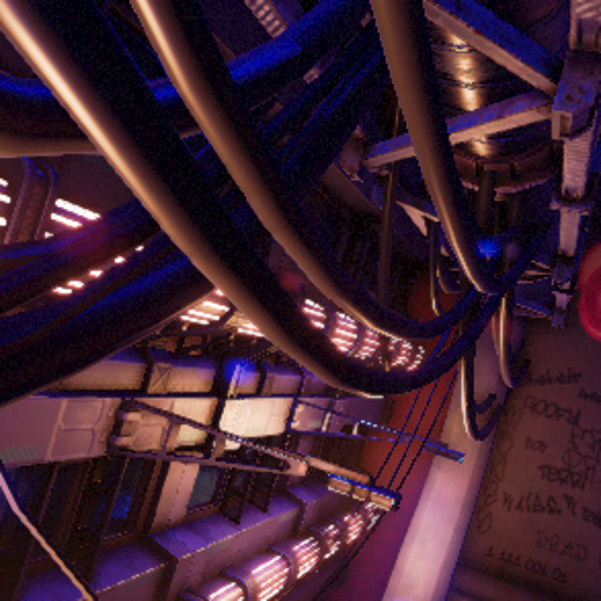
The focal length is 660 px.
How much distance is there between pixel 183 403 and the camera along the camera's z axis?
8.65 meters

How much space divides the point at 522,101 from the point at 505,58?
2.12 ft

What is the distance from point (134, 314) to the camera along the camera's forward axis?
1.94 metres

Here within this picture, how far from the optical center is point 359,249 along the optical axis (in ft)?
47.7

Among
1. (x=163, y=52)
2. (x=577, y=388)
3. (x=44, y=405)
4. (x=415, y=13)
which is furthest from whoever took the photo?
(x=577, y=388)

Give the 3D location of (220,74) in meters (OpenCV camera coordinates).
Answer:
(-0.17, -0.52, 1.54)

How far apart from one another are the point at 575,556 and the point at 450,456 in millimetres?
6596

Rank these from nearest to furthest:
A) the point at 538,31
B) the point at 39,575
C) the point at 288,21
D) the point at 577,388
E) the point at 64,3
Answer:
the point at 64,3
the point at 538,31
the point at 288,21
the point at 39,575
the point at 577,388

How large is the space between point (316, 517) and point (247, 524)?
3821 mm

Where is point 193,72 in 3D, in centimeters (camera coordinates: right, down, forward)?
(-22, -50, 150)

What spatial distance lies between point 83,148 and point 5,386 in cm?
71

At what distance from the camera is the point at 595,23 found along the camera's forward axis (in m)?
2.96

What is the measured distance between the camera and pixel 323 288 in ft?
8.51

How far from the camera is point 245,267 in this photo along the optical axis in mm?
1568

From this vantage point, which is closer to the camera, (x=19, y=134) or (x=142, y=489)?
(x=19, y=134)

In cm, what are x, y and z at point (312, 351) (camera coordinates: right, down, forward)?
(5, 16, 211)

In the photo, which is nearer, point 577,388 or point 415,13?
point 415,13

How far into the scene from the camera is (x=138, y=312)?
1.95 m

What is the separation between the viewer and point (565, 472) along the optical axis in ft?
49.7

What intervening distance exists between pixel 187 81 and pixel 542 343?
15679mm

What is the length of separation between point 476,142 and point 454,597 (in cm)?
1292

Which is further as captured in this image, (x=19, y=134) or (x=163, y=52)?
(x=19, y=134)

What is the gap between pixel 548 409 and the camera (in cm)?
1548
